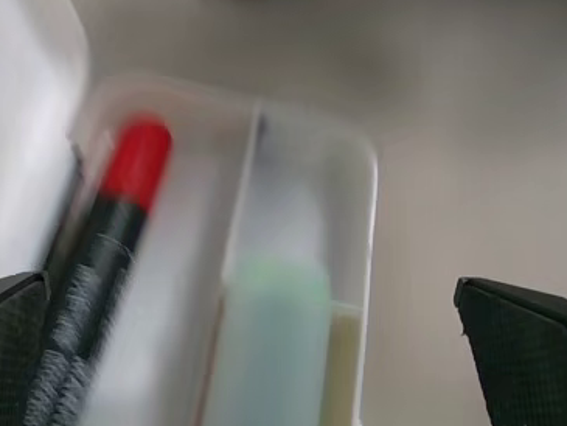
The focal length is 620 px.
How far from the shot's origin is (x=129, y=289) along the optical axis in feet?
0.53

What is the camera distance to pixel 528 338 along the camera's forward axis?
0.09 metres

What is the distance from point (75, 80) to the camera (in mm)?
193

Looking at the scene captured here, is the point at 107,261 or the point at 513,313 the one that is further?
the point at 107,261

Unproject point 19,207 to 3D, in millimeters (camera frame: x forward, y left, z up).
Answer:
(173, 77, 2)

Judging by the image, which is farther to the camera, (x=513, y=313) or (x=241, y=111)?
(x=241, y=111)

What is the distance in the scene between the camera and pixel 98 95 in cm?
18.8

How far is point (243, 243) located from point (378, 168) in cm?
4.9

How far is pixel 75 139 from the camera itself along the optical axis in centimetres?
18.3

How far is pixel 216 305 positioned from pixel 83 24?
0.353 ft

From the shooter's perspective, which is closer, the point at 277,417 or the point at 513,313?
the point at 513,313

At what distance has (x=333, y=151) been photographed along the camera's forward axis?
189 mm

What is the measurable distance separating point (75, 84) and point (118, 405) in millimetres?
104

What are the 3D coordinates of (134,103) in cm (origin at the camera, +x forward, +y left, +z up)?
(18.9, 4.6, 3.4)

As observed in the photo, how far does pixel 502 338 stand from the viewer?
92 millimetres

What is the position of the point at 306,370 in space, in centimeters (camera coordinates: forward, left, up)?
(15.4, -0.6, -4.0)

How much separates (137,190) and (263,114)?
0.05 m

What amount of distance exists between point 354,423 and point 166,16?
0.14 meters

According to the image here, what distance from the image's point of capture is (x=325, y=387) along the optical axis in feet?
0.51

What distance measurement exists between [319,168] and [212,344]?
2.44 inches

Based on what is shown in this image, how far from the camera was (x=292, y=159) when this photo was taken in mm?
185
